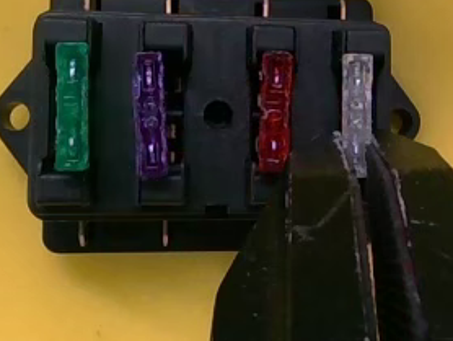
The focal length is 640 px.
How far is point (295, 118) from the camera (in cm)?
11.1
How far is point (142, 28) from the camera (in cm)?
11.0
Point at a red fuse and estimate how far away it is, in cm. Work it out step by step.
Position in the image: (277, 62)
Edges: (272, 173), (278, 51)
Apparent span = sqrt((278 - 272)^2 + (173 - 51)^2) = 122 px
Physical span: about 2.1 cm
Depth = focal length * physical span / apparent span = 640 * 2.1 / 122 = 11.0 cm
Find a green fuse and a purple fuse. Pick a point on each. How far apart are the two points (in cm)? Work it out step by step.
Green fuse: pixel (72, 54), depth: about 10.5 cm
Purple fuse: pixel (147, 77), depth: about 10.7 cm
Gap in the image plane: about 1.2 cm
Depth gap = 10.7 - 10.5 = 0.2 cm
Distance = sqrt(gap in the image plane^2 + depth gap^2) = sqrt(1.2^2 + 0.2^2) = 1.2 cm
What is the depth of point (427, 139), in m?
0.13
